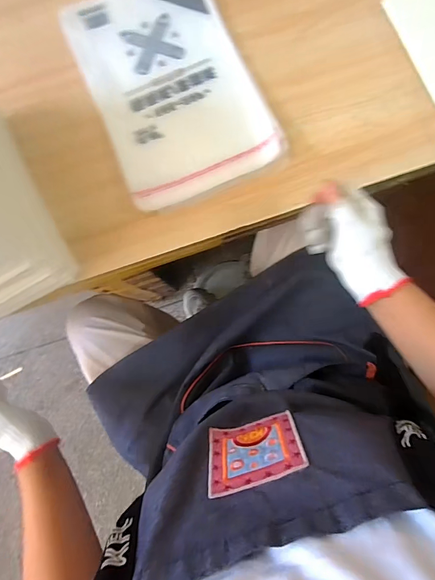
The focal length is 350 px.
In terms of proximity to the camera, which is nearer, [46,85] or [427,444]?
[427,444]

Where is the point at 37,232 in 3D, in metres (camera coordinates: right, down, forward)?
(-0.201, -0.064, 0.393)

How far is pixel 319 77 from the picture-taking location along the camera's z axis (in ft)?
1.571

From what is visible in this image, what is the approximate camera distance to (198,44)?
1.593 ft

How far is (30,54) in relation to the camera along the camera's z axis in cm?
50.6

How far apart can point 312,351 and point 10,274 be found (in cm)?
40.8

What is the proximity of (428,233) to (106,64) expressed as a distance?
0.797 metres

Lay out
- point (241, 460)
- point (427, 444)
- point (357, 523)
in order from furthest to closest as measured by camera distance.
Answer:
point (241, 460), point (427, 444), point (357, 523)

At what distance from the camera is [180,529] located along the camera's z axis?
249mm

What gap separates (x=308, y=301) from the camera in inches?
21.00

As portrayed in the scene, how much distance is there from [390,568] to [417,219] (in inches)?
34.72

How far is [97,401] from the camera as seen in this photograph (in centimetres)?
57.1

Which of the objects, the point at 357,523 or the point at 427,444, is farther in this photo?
the point at 427,444

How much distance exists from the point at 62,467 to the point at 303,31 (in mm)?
674

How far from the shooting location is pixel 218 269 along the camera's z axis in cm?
107.8

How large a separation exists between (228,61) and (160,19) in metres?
0.117

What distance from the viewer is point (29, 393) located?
4.174ft

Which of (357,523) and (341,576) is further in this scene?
(357,523)

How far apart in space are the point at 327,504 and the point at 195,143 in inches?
17.36

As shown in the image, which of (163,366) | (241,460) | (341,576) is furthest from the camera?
(163,366)

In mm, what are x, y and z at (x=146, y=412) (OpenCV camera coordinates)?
(-109, 189, 538)

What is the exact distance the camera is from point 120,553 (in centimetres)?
24.9

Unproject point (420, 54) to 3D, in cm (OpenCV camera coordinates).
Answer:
(30.3, -35.0, 52.5)
